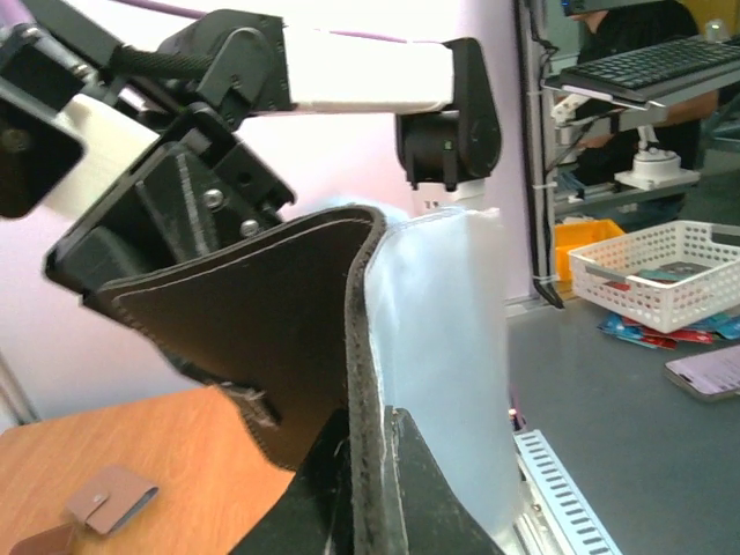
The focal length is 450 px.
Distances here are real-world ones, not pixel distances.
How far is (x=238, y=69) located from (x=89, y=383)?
80.2cm

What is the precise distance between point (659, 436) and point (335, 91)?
536 mm

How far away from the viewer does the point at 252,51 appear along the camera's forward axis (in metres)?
0.259

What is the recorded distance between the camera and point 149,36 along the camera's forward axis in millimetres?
633

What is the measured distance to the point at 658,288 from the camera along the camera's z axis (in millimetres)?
637

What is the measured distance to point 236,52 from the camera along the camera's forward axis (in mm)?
253

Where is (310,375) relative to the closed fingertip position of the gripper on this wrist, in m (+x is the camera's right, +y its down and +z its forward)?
(-0.016, -0.007, 0.025)

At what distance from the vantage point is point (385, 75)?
14.03 inches

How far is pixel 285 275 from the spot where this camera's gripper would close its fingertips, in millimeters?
40

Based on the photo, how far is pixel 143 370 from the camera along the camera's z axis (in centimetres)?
84.1

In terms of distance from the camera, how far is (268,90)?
28.0cm

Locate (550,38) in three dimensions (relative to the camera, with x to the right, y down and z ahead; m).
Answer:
(0.292, -0.372, 0.710)

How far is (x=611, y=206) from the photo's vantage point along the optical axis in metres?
1.274

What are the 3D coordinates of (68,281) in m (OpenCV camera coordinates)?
(-0.120, 0.003, 0.181)

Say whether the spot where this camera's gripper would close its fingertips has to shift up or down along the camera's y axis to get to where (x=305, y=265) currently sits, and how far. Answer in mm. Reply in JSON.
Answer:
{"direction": "up", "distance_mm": 36}

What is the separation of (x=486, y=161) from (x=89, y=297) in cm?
36.3

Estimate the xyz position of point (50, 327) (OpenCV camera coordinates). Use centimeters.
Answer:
(-55.9, 9.5, 79.2)

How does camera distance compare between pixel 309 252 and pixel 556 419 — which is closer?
pixel 309 252

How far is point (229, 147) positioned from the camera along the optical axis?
20.8 centimetres

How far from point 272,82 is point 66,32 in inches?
4.22

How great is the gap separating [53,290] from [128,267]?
2.459ft

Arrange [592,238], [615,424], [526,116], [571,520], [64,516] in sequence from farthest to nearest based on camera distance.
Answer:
[592,238]
[526,116]
[64,516]
[615,424]
[571,520]

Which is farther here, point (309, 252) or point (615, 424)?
point (615, 424)

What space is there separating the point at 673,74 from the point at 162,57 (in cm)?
69.0

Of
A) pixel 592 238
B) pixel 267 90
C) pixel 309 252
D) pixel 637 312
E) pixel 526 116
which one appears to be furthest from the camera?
pixel 592 238

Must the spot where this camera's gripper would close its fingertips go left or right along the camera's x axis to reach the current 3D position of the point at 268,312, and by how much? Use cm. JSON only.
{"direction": "left", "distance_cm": 2.4}

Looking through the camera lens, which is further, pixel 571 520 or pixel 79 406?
pixel 79 406
